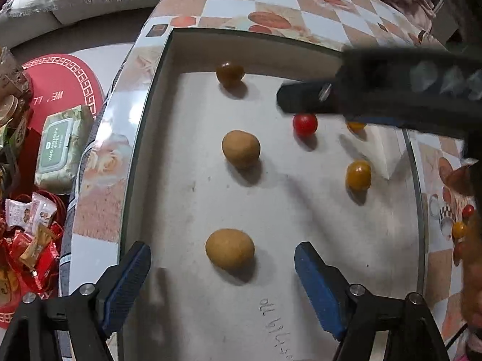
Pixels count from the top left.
Would sliding the tan round fruit located at (229, 248) rightward in the image start closing the horizontal gap to the red tomato located at (305, 124)? yes
If I poke the left side of the red tomato located at (305, 124), as seen in the image, does it move closer to the tan round fruit located at (229, 248)? no
